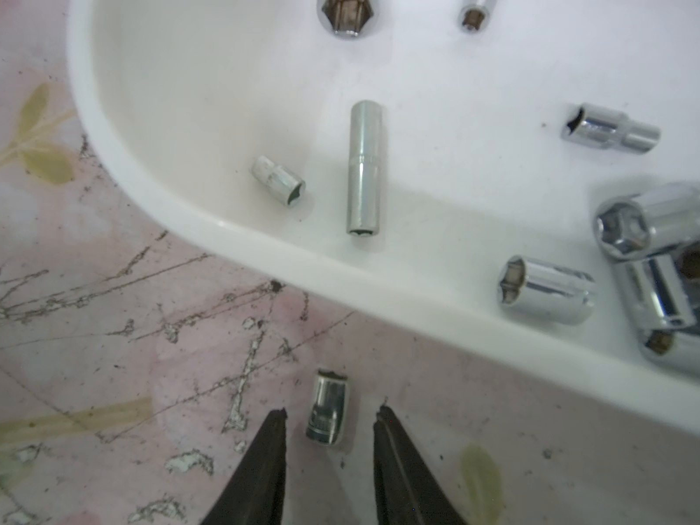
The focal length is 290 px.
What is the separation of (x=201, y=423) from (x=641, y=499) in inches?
5.98

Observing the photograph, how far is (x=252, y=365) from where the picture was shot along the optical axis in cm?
11.0

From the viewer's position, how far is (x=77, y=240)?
0.382 feet

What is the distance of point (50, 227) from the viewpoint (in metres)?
0.117

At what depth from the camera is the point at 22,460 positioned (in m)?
0.105

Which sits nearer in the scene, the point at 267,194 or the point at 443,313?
the point at 443,313

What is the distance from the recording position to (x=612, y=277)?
11.4cm

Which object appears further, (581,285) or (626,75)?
(626,75)

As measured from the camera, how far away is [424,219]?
0.115m

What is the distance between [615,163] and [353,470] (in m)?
0.141

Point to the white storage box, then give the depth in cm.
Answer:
(229,232), 4.7 cm

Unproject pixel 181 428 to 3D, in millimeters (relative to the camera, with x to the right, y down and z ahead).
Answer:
(-64, 59, 107)

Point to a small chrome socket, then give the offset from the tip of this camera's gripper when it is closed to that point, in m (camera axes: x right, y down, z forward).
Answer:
(327,407), offset (0.000, -0.005, 0.002)

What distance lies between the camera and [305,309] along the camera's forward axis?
0.372ft

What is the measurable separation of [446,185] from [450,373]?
0.065 m

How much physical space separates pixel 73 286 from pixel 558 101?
0.680ft

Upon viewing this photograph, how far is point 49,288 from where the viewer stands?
114mm

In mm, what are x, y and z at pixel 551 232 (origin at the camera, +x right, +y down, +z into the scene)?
(73, -10, 114)

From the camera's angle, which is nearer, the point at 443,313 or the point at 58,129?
the point at 443,313
